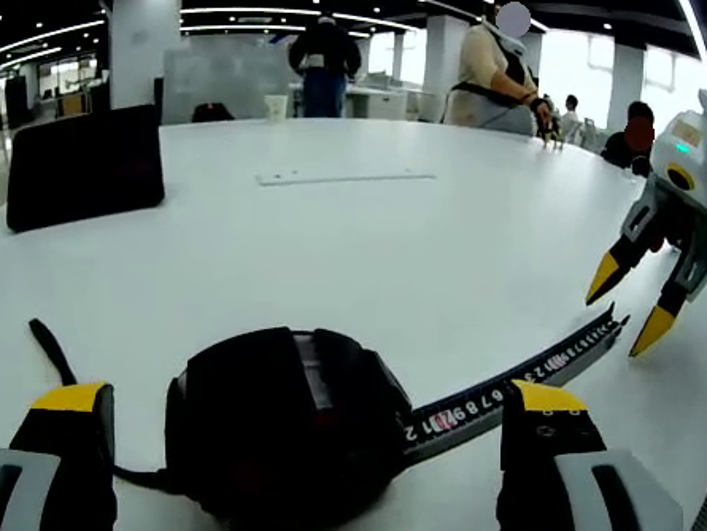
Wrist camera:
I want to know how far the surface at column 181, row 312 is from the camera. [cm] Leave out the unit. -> 22.0
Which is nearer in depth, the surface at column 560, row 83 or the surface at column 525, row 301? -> surface at column 525, row 301
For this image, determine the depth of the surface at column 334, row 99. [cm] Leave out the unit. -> 253.8
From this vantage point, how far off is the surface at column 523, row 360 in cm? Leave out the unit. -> 21.9
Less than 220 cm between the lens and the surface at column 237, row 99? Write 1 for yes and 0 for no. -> 1
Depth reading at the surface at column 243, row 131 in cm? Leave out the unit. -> 77.7
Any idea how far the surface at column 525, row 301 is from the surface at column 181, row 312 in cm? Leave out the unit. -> 28.6
